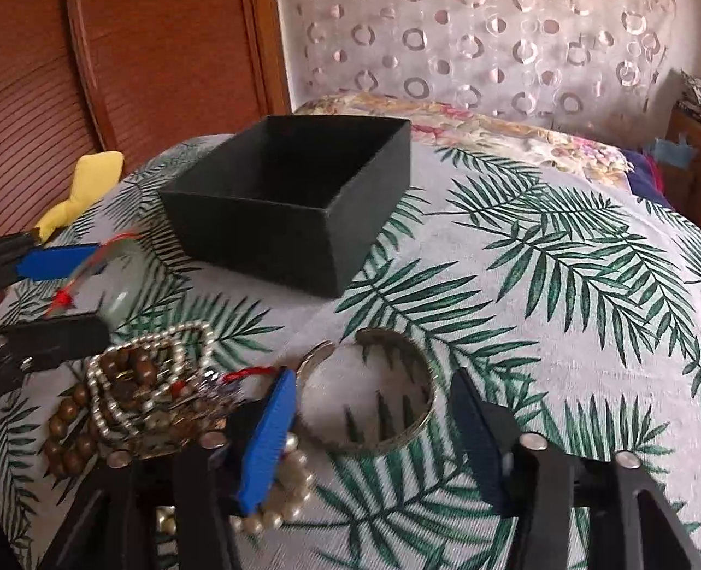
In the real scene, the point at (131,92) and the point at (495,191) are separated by 998 mm, point to point.
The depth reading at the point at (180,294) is 201 mm.
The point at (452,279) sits 183 mm from the camera.
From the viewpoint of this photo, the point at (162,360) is 164 mm away.
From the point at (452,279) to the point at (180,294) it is 170 mm.
